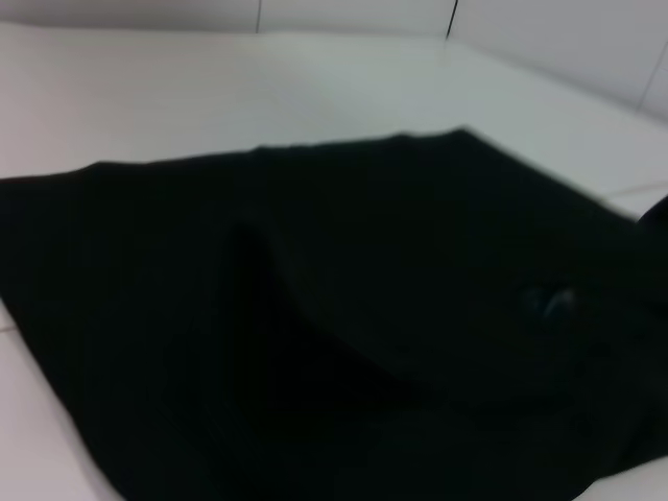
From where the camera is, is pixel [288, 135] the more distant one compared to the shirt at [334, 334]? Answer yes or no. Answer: Yes.
